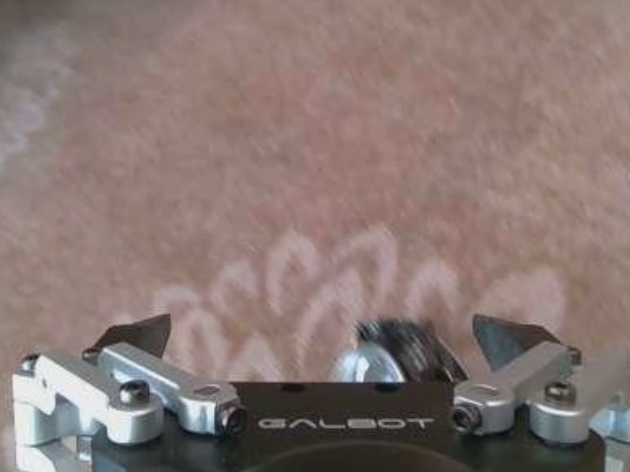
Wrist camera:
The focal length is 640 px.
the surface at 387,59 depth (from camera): 0.47 m.
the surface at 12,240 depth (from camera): 0.56 m.
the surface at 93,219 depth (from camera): 0.53 m.
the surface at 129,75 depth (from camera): 0.64 m.
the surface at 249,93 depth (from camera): 0.53 m.
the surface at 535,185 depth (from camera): 0.36 m.
